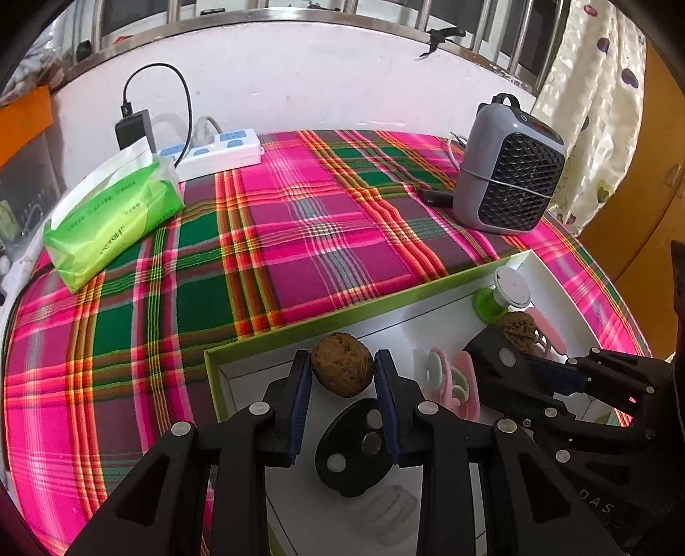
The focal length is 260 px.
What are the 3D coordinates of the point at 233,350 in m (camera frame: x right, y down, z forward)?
(-0.047, 0.026, 0.105)

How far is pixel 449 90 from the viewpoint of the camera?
381mm

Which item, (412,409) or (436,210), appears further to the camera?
(436,210)

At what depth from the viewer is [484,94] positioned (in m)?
0.395

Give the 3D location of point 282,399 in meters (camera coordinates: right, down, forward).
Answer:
(-0.020, 0.037, 0.083)

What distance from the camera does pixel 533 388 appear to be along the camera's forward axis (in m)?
0.117

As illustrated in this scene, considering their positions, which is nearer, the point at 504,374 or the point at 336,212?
the point at 504,374

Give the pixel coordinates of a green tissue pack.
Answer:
(115, 213)

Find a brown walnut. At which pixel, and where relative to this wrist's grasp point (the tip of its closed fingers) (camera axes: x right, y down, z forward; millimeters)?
(341, 364), offset (0, -4, -22)

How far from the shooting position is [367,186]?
0.864 feet

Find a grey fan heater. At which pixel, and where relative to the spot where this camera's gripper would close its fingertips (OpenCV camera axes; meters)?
(509, 167), offset (0.146, -0.143, 0.047)

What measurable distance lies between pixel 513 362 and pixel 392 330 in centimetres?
7.7

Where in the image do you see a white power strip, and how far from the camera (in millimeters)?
[218,149], 243 millimeters

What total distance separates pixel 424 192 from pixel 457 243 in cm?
7.5

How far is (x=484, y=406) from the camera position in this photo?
0.423ft

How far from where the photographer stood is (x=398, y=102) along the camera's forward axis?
390 millimetres

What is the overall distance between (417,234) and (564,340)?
162mm

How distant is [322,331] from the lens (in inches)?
4.92

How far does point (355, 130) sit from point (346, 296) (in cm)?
35.6

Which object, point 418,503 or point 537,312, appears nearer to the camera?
point 418,503

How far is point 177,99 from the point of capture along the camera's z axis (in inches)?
10.30
